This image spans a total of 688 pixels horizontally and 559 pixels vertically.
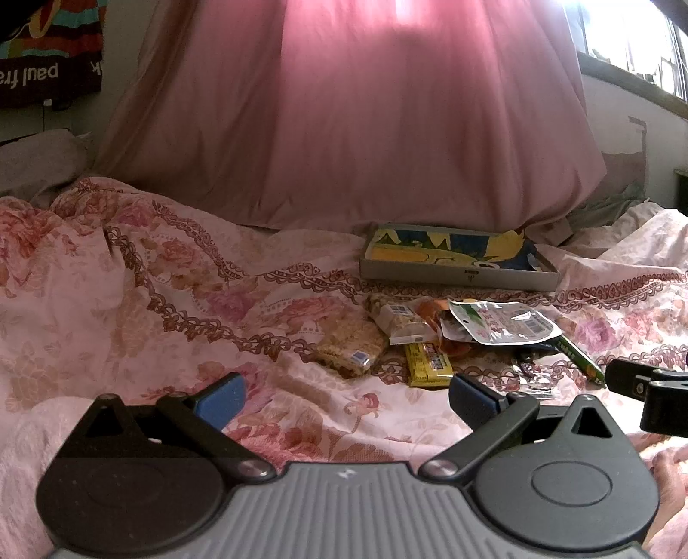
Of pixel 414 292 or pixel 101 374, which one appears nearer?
pixel 101 374

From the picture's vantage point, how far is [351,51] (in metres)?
0.621

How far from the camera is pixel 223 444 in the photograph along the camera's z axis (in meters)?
0.070

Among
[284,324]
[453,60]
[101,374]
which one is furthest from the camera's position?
[453,60]

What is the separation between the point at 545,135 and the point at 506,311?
0.483 meters

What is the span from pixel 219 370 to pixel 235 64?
0.806 meters

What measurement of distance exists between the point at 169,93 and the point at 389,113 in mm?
598

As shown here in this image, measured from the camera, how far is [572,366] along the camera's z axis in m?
0.334

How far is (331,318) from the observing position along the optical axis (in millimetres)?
460

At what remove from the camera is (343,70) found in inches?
25.42

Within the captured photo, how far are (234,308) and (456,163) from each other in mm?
613

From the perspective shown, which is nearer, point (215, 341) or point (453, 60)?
point (215, 341)

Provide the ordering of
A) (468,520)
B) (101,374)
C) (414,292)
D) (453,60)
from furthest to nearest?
(453,60)
(414,292)
(101,374)
(468,520)

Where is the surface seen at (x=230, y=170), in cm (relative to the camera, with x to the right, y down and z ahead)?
(-35.0, -37.9, 84.7)

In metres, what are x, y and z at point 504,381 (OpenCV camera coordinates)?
(0.186, 0.099, 0.340)

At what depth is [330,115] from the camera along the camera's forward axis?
710 mm

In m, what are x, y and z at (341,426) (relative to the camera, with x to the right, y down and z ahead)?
(-0.007, 0.117, 0.277)

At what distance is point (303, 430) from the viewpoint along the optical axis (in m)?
0.278

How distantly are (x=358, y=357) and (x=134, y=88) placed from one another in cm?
94.3

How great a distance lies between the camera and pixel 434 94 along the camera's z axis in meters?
0.662

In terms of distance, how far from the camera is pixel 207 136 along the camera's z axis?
2.503 ft

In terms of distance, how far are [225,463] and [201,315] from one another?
1.511ft

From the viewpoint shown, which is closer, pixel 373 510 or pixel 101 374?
pixel 373 510
